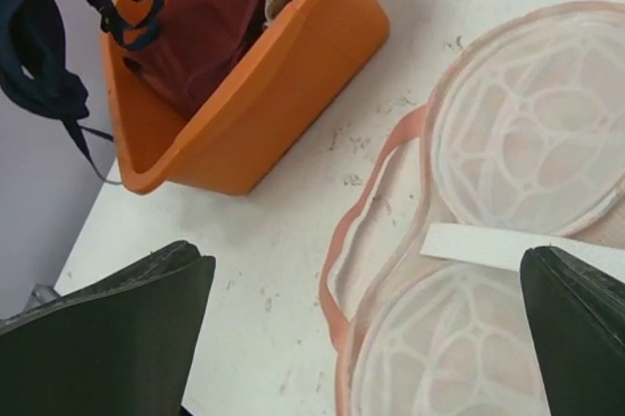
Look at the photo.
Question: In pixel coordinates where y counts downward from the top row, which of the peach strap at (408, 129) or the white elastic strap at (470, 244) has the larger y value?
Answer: The white elastic strap

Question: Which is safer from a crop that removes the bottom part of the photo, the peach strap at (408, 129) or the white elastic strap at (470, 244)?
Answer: The peach strap

